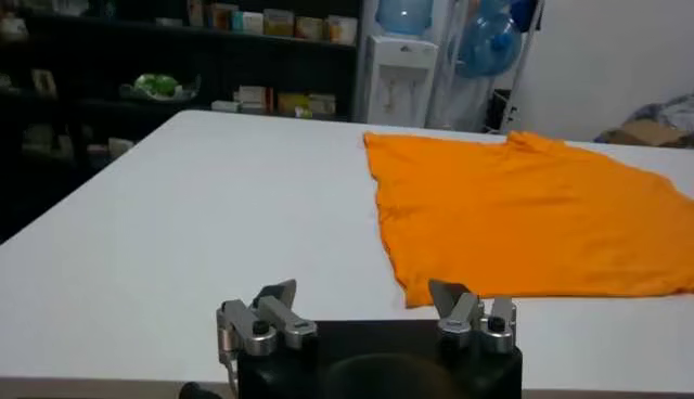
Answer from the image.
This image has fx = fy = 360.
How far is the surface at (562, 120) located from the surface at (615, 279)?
213 cm.
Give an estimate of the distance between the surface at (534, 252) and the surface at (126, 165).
56 cm.
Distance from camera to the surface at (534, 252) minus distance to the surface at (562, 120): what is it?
-174 cm.
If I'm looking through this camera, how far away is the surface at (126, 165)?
51 cm.
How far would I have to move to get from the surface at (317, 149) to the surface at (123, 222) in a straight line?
33 cm.
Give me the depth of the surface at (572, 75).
203 cm.
